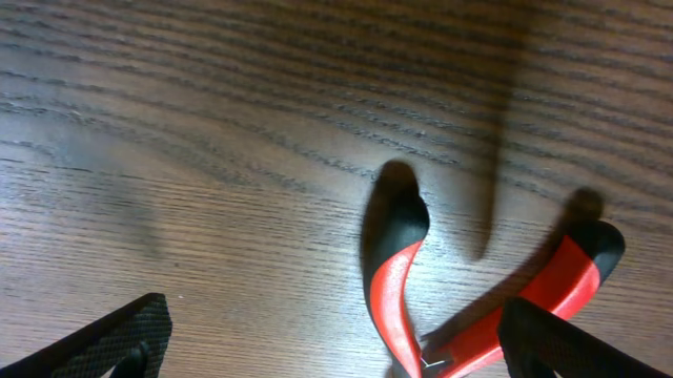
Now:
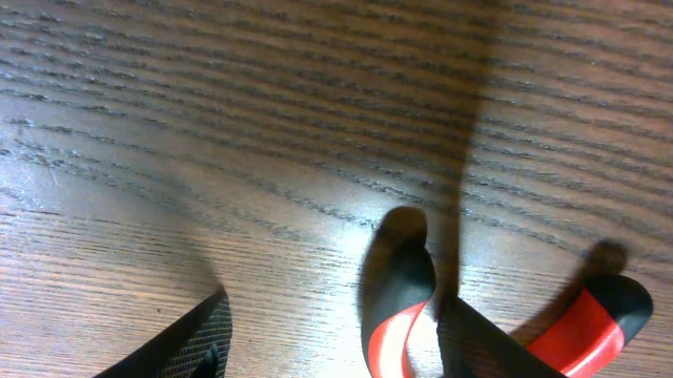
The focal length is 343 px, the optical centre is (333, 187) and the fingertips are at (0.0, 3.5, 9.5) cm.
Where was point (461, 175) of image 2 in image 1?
[450, 126]
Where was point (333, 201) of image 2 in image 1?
[337, 152]
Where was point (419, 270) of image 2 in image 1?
[413, 212]
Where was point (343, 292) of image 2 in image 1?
[346, 243]
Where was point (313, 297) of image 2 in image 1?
[319, 249]
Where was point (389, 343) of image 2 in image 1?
[389, 284]
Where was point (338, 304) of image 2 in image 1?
[342, 255]
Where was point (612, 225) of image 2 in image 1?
[588, 173]
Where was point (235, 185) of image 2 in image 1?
[248, 139]
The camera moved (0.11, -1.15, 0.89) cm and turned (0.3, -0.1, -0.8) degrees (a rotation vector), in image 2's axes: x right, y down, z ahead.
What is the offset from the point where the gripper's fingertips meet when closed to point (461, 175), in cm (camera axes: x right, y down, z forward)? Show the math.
Same point in image 1: (450, 126)
Lens distortion: small
With the camera's turn undone = (450, 126) rotated by (-0.3, 0.1, 0.8) degrees = (451, 129)
Disparity in y = 129 − 175 = -46 px
Pixels from centre = 129 − 187 = -58 px
Depth = (focal length × move down − pixels from centre × move ahead) / disparity = (343 × (-1.15) − (-58) × 0.89) / (-46) = (-394.45 − (-51.62)) / (-46) = -342.83 / (-46) = 7.5 cm
Right of the camera = (x − centre x) × depth / focal length = (461 − 333) × 7.5 / 343 = 2.8 cm
Down from the camera = (y − centre y) × depth / focal length = (175 − 187) × 7.5 / 343 = -0.3 cm
From the fingertips = (right, down, depth) − fingertips = (2.8, -0.3, 7.5) − (0.0, 3.5, 9.5) = (2.8, -3.8, -2.0) cm
Would closing now pinch that exact spot? no
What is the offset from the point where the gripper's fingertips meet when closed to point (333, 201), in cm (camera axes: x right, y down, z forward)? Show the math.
Same point in image 1: (337, 152)
Lens distortion: small
With the camera's turn undone = (337, 152) rotated by (-0.3, 0.1, 0.8) degrees = (338, 154)
Disparity in y = 154 − 201 = -47 px
Pixels from centre = 154 − 187 = -33 px
Depth = (focal length × move down − pixels from centre × move ahead) / disparity = (343 × (-1.15) − (-33) × 0.89) / (-47) = (-394.45 − (-29.37)) / (-47) = -365.08 / (-47) = 7.8 cm
Right of the camera = (x − centre x) × depth / focal length = (333 − 333) × 7.8 / 343 = 0.0 cm
Down from the camera = (y − centre y) × depth / focal length = (201 − 187) × 7.8 / 343 = 0.3 cm
From the fingertips = (right, down, depth) − fingertips = (0.0, 0.3, 7.8) − (0.0, 3.5, 9.5) = (0.0, -3.2, -1.7) cm
Would closing now pinch that exact spot? no
